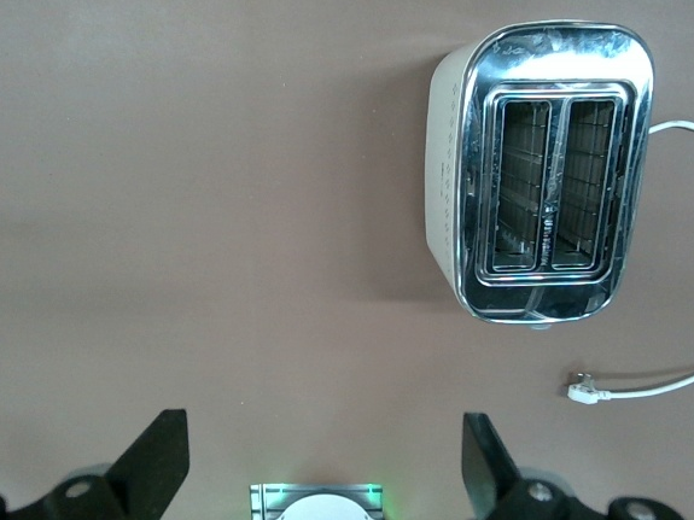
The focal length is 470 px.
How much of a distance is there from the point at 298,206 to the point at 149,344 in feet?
0.90

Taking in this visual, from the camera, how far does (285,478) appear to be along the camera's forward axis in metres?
0.69

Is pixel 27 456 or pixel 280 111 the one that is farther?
pixel 27 456

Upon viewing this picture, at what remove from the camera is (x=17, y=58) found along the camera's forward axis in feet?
1.67

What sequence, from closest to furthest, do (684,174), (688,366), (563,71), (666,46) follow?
(563,71) < (666,46) < (684,174) < (688,366)

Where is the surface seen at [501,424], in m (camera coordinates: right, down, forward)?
(0.222, 0.236, 0.666)

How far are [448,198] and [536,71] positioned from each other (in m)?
0.12

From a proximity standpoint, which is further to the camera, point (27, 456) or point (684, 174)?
point (27, 456)

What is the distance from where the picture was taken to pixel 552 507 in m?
0.10

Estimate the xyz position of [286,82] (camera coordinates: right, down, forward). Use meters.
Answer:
(-0.067, -0.197, 0.517)

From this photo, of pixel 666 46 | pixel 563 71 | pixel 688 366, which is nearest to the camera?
pixel 563 71

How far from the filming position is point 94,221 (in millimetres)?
567

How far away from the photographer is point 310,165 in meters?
0.55

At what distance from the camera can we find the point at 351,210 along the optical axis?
56.4cm

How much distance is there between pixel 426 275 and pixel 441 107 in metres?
0.22

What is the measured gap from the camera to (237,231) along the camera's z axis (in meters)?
0.57

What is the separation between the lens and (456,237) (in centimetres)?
39.5

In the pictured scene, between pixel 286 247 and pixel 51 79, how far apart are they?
1.042 feet

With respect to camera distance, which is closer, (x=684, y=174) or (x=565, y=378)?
(x=684, y=174)

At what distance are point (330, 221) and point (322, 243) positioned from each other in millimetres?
29

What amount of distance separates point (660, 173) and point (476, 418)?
0.56 metres

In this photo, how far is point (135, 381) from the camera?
0.64 m

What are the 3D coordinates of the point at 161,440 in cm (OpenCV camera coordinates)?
(-5.2, 5.0, 13.2)
